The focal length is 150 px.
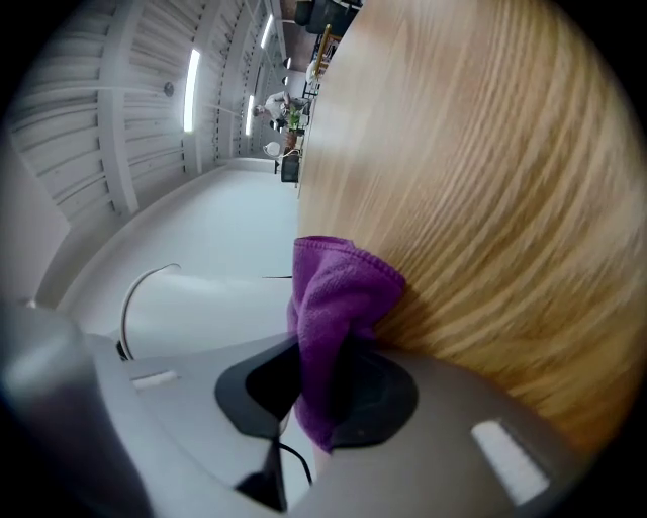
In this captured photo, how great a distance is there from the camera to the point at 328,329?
0.07 m

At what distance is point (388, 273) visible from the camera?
0.266ft

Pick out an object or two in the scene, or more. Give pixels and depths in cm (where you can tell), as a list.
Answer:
- kettle (201,314)
- cloth (338,294): 8.1 cm

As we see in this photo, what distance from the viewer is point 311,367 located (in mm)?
76
